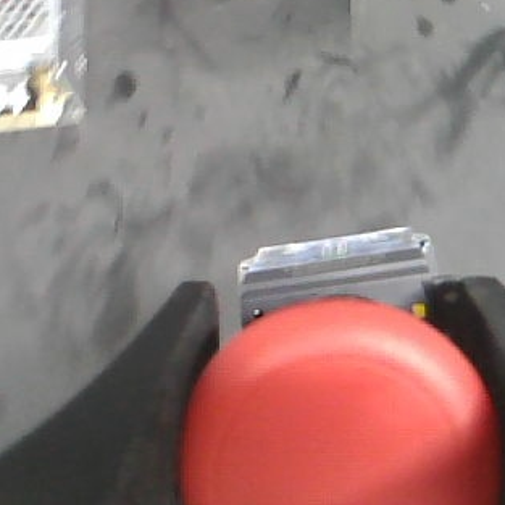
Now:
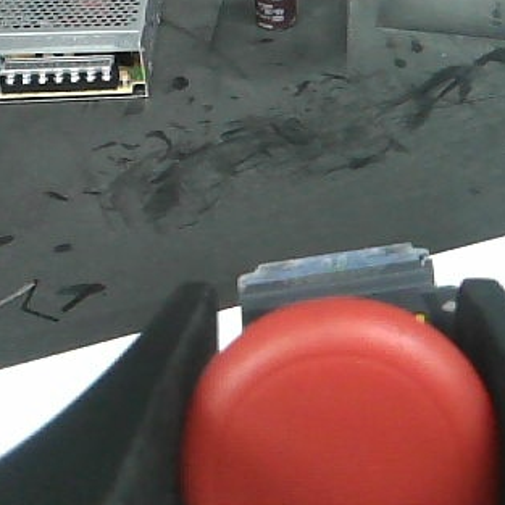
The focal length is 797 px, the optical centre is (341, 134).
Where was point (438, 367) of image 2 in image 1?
moved
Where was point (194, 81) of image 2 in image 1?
[144, 81]
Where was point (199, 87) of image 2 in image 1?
[152, 93]
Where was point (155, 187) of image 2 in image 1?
[107, 289]
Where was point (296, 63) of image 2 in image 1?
[281, 36]
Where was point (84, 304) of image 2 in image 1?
out of view
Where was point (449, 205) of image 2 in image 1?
hidden
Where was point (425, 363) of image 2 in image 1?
moved
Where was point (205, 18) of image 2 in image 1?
out of view
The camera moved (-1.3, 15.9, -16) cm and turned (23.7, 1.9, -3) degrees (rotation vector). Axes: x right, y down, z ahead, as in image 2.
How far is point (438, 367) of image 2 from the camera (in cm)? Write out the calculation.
In image 1: it moved, so can't triangulate
Depth: about 9.3 cm
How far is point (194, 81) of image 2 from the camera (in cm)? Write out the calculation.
In image 1: (144, 81)
Lens distortion: small
Without the rotation = (144, 81) rotated by (-23.7, -1.9, 3) degrees = (97, 411)
Shift in y = 411 - 81 = 330 px
Pixels from centre = 411 - 134 = 277 px
Depth = (focal length * move down - pixels from centre * move ahead) / shift = (797 * 15.9 - 277 * (-16)) / 330 = (12672.3 - (-4432)) / 330 = 17104.3 / 330 = 51.8 cm
